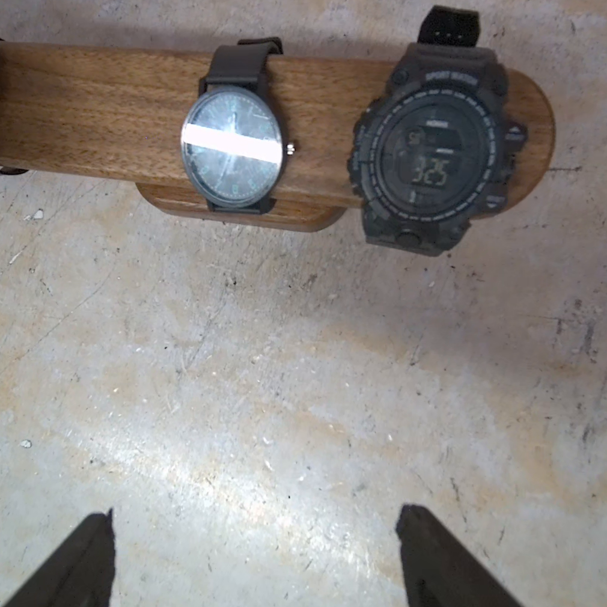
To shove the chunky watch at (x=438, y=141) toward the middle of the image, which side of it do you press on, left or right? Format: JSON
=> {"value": "right"}
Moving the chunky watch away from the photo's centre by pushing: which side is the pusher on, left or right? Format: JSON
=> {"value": "left"}
